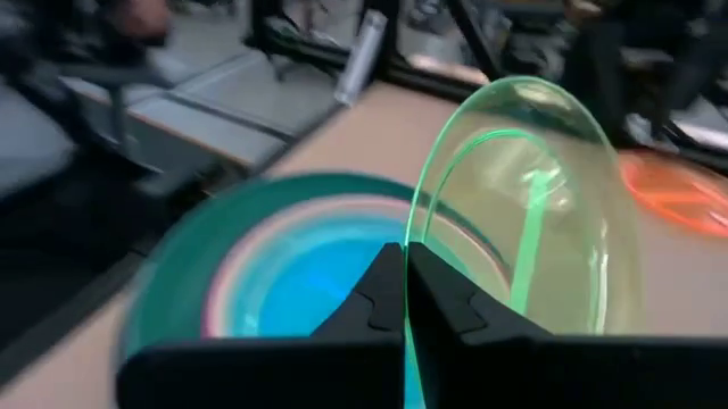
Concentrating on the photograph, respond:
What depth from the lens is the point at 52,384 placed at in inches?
8.71

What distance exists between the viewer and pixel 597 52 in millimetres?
255

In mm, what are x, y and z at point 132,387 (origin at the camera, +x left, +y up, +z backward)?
(23, -18, -36)

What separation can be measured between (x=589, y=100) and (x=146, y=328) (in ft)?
1.09

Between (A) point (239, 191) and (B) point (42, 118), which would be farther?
(B) point (42, 118)

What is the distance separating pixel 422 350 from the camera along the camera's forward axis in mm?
82

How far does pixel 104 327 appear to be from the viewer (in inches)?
9.87

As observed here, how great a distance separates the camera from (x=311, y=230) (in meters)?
0.29

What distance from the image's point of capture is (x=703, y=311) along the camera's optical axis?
0.32 metres

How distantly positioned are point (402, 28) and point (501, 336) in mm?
651

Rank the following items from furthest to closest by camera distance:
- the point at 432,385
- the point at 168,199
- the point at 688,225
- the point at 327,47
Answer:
the point at 327,47 → the point at 688,225 → the point at 168,199 → the point at 432,385

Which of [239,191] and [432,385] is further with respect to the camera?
[239,191]

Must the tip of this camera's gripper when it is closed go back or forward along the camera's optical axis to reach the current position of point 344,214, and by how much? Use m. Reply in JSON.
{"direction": "forward", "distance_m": 0.190}

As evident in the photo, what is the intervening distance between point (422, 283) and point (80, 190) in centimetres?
55.1

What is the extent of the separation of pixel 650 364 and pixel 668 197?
53.8 centimetres

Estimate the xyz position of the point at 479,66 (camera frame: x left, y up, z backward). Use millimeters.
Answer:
(-182, 220, -581)

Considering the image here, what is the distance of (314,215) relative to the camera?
0.29 m

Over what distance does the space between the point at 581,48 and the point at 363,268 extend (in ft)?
0.74

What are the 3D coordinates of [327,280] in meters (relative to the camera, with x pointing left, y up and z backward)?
(0.027, -0.054, -0.270)

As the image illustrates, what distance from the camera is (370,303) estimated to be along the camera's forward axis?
6.9 cm

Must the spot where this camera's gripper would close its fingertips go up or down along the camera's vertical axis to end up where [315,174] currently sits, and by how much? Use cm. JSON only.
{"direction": "up", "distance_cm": 4.6}

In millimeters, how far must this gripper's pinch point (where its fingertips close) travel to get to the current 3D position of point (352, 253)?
175

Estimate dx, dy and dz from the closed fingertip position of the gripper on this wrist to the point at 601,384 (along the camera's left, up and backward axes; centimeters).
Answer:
(-1.3, 0.1, 7.3)

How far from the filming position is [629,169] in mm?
486

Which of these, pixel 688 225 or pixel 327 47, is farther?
pixel 327 47

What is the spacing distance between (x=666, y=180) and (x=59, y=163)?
0.79m

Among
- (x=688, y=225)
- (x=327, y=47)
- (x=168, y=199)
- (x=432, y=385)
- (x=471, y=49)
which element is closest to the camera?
(x=432, y=385)
